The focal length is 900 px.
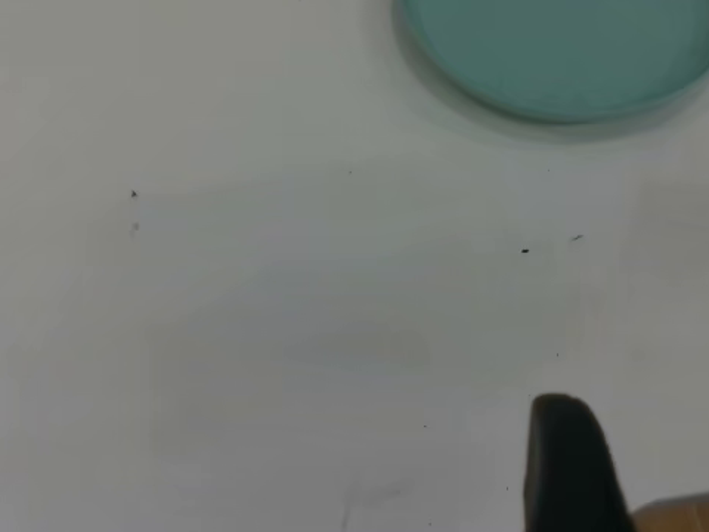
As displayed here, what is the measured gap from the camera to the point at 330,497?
0.421m

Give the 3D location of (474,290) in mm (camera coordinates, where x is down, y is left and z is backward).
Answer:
(13, -62, -461)

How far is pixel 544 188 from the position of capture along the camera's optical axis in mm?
485

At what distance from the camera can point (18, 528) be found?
42.4cm

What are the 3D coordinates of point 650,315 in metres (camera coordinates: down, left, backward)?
(0.025, -0.148, -0.450)

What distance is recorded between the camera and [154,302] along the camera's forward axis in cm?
46.8

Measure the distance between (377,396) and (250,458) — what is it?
0.067 m

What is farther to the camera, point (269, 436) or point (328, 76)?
point (328, 76)

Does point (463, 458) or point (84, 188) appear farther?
point (84, 188)

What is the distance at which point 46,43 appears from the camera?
0.544 metres

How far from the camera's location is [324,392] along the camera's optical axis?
443 millimetres

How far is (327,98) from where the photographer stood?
0.517 m

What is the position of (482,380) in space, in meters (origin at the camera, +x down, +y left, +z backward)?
(0.056, -0.062, -0.441)

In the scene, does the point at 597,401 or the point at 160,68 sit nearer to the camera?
the point at 597,401

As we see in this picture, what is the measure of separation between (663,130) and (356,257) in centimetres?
18.5

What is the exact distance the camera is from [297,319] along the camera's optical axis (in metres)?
0.460

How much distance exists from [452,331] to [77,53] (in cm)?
27.8

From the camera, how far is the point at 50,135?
1.692 ft

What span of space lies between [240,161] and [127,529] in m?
0.200

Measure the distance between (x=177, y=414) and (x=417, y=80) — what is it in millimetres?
229

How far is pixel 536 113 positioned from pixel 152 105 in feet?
0.712
